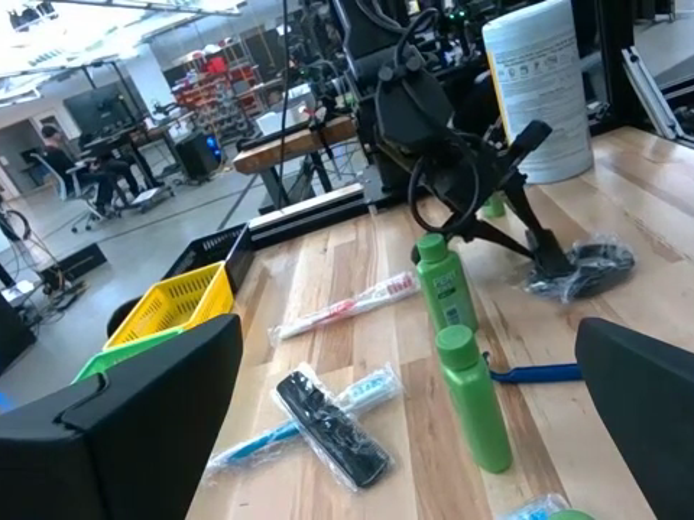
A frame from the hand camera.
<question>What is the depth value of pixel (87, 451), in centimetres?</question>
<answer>Around 5.9cm.</answer>
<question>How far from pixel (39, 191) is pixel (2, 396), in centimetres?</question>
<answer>I get 286.8cm.</answer>
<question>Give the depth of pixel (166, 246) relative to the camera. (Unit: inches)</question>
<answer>About 157.9in from the camera.</answer>
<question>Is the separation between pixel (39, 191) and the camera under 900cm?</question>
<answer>Yes</answer>
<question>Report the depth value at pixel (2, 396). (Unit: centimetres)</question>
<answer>That's 266.1cm.</answer>
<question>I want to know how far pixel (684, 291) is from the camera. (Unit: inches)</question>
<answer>Estimated at 14.2in.</answer>
